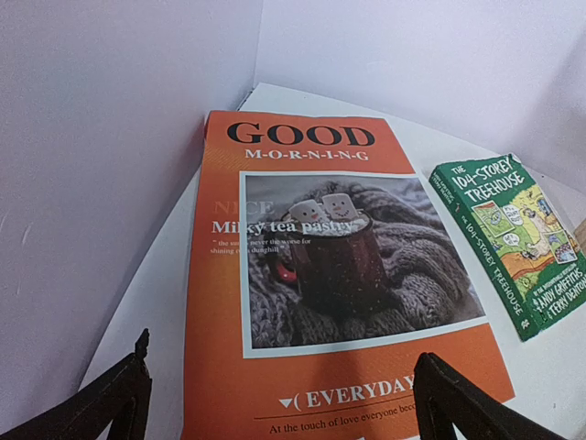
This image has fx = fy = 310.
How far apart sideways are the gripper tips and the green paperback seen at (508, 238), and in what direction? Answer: Right 209 mm
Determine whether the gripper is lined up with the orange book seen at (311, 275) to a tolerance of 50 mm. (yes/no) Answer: Yes
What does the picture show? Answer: A large orange printed item reading "Good Morning" and a smaller green book, "The 104-Storey Treehouse", lie on a white surface.
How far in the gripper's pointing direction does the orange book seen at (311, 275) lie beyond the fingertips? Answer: Around 79 mm
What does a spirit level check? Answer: It checks whether a surface is perfectly horizontal or vertical.
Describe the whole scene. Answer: A flat orange item with a printed photo of a mug and marshmallows lies on a white surface beside pale walls. To its right is a green children's book with a cartoon cover. Dark gripper fingers show at the bottom of the view.
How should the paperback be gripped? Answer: Across the closed covers, near the spine.
